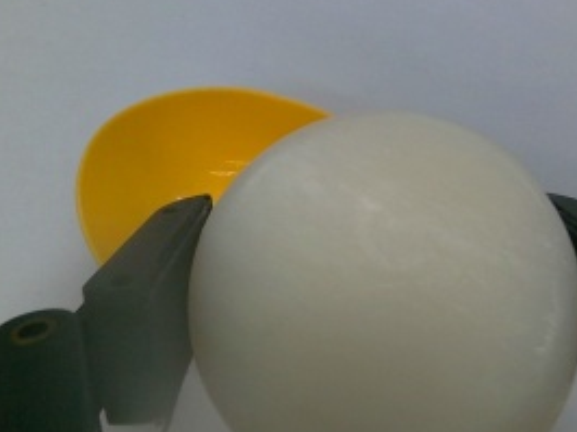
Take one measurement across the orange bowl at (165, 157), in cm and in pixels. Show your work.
True size: about 6.7 cm
Opposite edges: (79, 205), (276, 95)
Apparent size = sqrt((276 - 79)^2 + (205 - 95)^2) = 226 px
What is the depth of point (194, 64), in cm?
22.4
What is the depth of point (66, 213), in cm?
20.1
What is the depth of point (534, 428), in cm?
7.0
